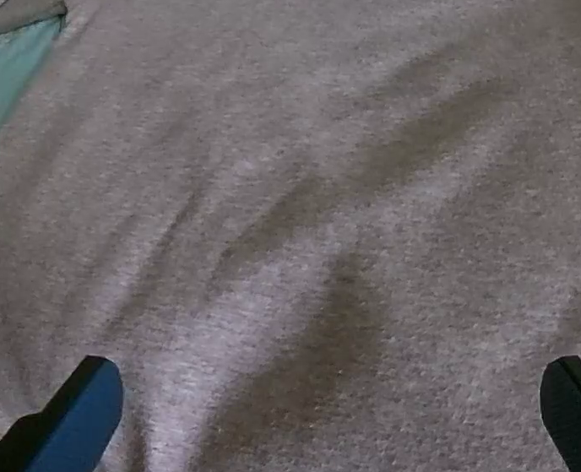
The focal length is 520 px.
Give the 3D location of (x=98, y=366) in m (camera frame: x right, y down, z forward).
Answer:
(-0.040, 0.027, 0.100)

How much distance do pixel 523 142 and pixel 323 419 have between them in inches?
5.93

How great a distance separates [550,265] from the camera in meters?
0.180

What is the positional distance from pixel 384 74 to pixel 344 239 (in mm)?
117

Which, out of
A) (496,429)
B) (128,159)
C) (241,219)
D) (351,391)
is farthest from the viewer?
(128,159)

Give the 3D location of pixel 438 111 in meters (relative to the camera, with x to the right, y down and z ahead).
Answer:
(0.075, -0.063, 0.253)

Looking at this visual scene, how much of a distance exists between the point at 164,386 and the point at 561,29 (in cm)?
28.4

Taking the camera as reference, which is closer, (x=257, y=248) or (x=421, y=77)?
(x=257, y=248)

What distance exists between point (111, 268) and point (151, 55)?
7.01 inches

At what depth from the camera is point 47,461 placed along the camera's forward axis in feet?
0.248

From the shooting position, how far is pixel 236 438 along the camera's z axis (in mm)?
195

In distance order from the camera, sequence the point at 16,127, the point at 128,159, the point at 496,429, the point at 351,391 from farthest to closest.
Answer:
1. the point at 16,127
2. the point at 128,159
3. the point at 351,391
4. the point at 496,429

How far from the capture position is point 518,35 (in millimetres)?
267

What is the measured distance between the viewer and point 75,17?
41.8cm

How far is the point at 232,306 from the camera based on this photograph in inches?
8.75

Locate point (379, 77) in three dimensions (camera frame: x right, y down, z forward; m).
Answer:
(0.051, -0.091, 0.286)

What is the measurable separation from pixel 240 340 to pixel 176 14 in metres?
0.278

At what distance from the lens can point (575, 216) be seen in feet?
0.612

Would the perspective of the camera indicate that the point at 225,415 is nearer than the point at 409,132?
Yes

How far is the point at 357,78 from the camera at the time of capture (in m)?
0.289

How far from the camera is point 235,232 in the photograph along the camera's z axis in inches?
9.57

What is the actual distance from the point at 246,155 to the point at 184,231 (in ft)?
0.173

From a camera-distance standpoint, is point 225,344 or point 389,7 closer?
point 225,344
